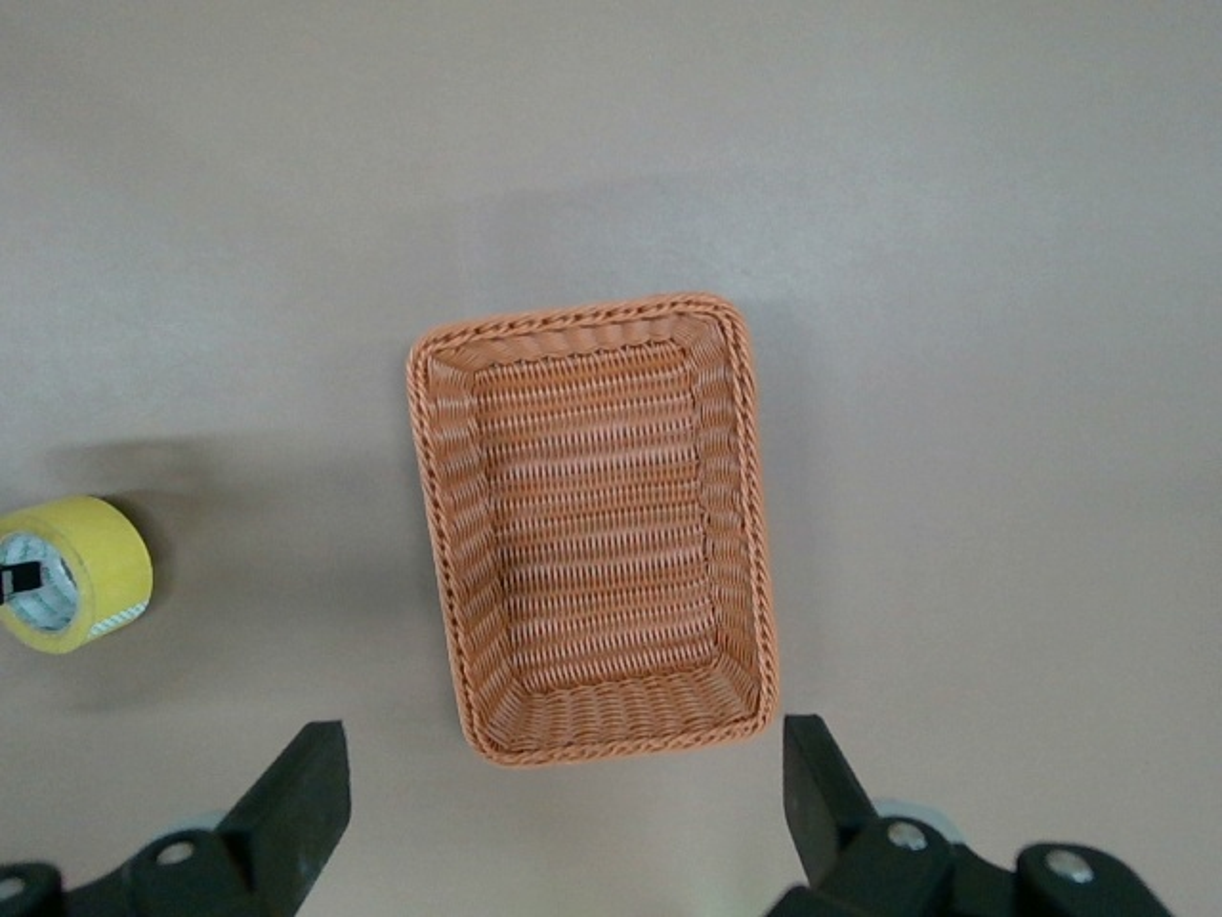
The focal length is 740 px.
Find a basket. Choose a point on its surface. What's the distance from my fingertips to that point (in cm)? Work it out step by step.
Where the fingertips would meet: pixel (567, 730), depth: about 16.4 cm
Basket: pixel (590, 528), depth: about 59.4 cm
Ahead = object depth - fingertip depth = 59.4 - 16.4 = 43.0 cm
Right of the fingertips: about -0.9 cm
Down from the fingertips: about -0.6 cm
Total distance = sqrt(ahead^2 + right^2 + down^2) = sqrt(43.0^2 + (-0.9)^2 + (-0.6)^2) = 43.0 cm
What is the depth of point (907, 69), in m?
0.541
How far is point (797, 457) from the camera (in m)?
0.584
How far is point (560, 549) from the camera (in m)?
0.597
